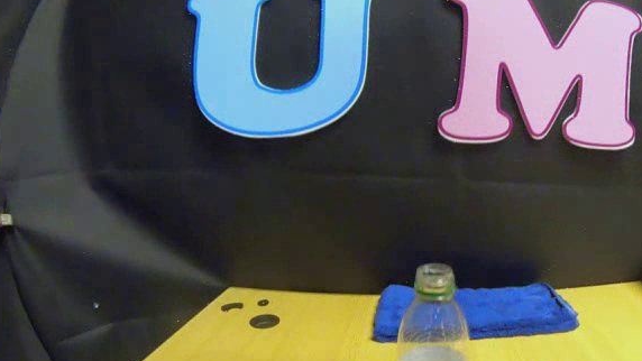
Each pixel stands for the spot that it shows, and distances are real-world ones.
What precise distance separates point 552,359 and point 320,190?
1.517 ft

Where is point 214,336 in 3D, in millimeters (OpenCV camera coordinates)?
(-201, 284, 550)

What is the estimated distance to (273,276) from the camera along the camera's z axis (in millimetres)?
678

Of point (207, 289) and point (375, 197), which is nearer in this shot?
point (375, 197)

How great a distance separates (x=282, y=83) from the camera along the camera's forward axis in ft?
1.79

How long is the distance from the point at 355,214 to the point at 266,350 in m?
0.29

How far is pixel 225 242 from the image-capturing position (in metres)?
0.67

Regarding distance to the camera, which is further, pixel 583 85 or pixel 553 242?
pixel 553 242

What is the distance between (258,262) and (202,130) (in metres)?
0.29

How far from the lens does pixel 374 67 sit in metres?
0.52

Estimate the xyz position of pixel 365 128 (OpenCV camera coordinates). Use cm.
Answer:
(6.4, -9.0, 54.6)

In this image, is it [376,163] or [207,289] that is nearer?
[376,163]

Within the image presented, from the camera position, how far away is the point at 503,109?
491 mm

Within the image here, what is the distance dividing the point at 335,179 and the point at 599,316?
0.53m

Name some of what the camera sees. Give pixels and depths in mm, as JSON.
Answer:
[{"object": "folded blue towel", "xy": [478, 309], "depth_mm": 515}]

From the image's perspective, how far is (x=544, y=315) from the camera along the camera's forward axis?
18.10 inches

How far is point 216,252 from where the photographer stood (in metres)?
0.68

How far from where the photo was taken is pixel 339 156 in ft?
1.86
